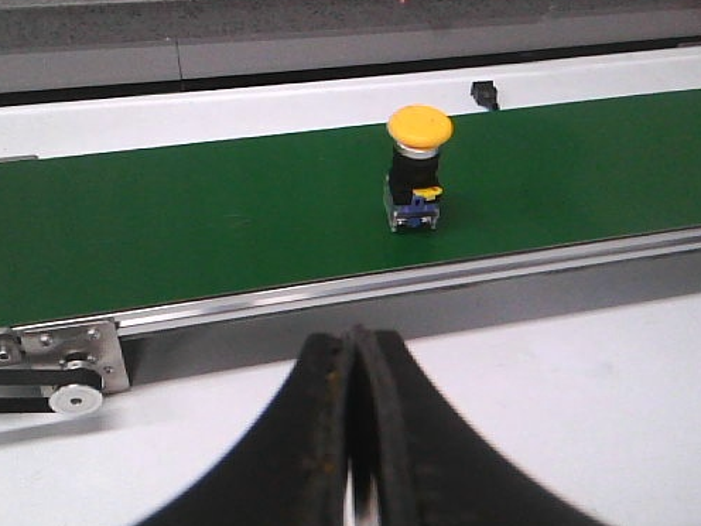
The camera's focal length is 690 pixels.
* **farther from lens, the surface at (382, 163) or the surface at (464, 84):** The surface at (464, 84).
* **camera range gap the surface at (581, 6) over the surface at (430, 485):** 61 cm.
* **deeper object, the surface at (673, 491) vs the surface at (314, 116):** The surface at (314, 116).
* **depth to the surface at (26, 130):** 61 cm.
* **3D dist the surface at (464, 84) to the surface at (430, 485):** 66 cm.
